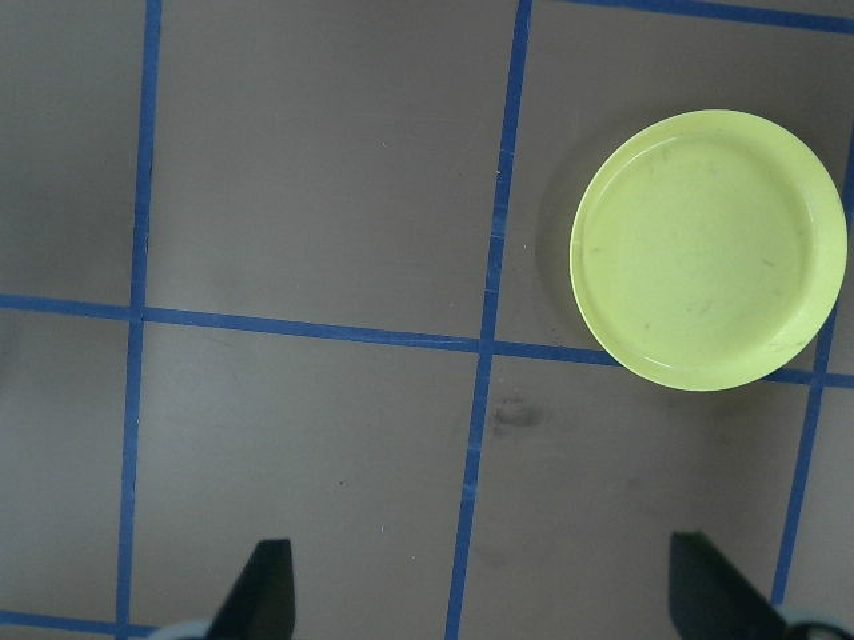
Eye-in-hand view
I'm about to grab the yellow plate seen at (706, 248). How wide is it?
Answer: about 7.3 in
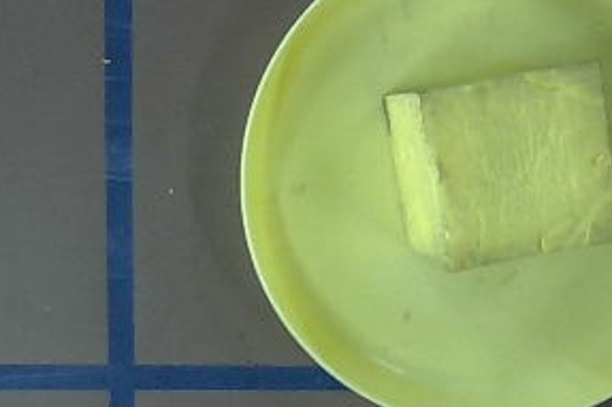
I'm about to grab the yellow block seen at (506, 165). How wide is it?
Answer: about 3.0 in
